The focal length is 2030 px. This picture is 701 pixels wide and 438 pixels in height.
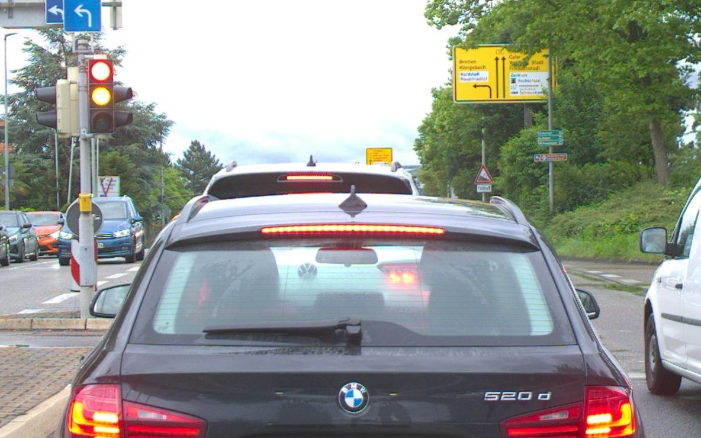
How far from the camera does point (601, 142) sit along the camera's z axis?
64.8 meters

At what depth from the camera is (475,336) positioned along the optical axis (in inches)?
218

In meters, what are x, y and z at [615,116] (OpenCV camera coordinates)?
(8.49, -3.26, 64.95)

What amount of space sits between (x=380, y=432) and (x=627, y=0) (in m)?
50.9

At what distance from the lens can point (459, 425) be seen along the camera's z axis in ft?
18.1

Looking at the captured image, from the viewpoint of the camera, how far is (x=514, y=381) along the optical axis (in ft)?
17.9

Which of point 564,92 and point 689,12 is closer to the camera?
point 689,12

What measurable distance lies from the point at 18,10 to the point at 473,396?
37.6m

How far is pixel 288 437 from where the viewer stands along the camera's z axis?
5391 millimetres

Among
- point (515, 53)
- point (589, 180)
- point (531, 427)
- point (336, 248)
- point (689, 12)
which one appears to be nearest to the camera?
point (531, 427)

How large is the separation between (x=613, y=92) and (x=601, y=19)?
9506 mm

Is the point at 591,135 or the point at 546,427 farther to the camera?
the point at 591,135

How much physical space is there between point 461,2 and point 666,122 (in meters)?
7.24

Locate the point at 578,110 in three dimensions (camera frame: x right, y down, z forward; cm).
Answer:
(734, -347, 6510)

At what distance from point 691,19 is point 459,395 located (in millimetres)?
48716

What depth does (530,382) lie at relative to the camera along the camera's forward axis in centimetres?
545

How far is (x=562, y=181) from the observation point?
216 feet

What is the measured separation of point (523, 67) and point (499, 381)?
214 feet

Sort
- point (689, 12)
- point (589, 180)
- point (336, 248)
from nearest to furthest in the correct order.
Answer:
1. point (336, 248)
2. point (689, 12)
3. point (589, 180)

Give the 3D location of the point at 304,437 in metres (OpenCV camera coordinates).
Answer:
(-0.12, 0.58, 5.42)

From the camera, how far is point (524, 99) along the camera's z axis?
231 ft

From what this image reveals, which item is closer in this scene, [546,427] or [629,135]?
[546,427]

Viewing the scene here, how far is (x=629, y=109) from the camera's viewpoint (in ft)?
198
